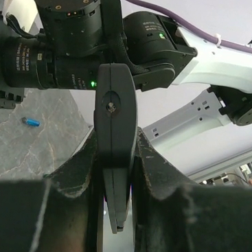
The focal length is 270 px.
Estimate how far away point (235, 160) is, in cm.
85.6
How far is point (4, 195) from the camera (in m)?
0.033
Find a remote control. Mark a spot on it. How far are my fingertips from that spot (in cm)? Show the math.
Where the fingertips would meet: at (118, 133), depth ≈ 14.9 cm
Remote control: at (115, 118), depth ≈ 8.6 cm
Ahead = object depth - fingertip depth = 8.6 - 14.9 = -6.3 cm
Right of the fingertips ≈ 0.0 cm
Down from the fingertips ≈ -1.3 cm
Total distance = √(ahead² + right² + down²) = √((-6.3)² + 0.0² + (-1.3)²) = 6.4 cm
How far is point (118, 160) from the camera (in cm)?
8.6
